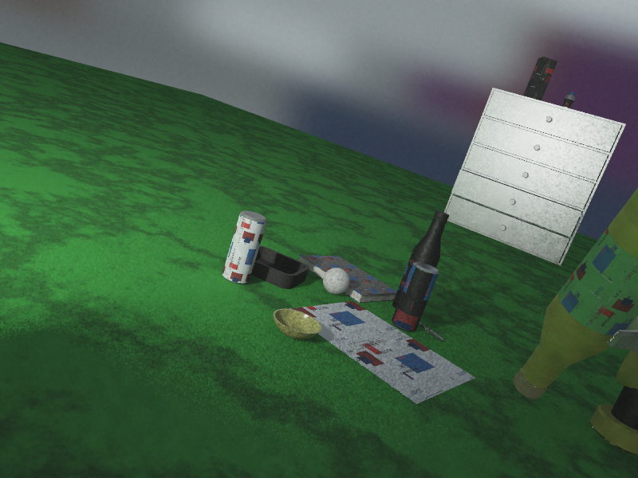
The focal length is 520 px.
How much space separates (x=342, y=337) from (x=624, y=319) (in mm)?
541

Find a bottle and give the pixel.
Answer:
(588,305)

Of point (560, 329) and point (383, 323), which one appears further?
point (383, 323)

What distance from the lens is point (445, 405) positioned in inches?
31.37

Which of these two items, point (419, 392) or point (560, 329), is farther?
point (419, 392)

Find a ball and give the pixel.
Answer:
(336, 280)

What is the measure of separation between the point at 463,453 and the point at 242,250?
0.511 meters

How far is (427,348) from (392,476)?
0.419 m

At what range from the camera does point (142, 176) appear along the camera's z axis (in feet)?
5.151

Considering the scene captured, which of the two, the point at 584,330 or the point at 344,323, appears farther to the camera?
the point at 344,323

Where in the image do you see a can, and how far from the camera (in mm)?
(415, 296), 1021 mm

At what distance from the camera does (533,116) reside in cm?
255.0

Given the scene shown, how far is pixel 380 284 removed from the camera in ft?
4.010

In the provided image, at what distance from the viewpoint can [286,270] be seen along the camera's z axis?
1156 millimetres

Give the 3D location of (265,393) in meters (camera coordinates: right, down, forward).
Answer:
(-0.068, 0.199, 0.672)

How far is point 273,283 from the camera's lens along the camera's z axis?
1.054 metres

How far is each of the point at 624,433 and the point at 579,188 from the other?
1881mm

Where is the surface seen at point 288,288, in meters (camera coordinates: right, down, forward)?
(-0.062, 0.101, 1.057)

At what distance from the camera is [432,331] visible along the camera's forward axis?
3.509ft

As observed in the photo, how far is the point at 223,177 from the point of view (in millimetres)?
1963
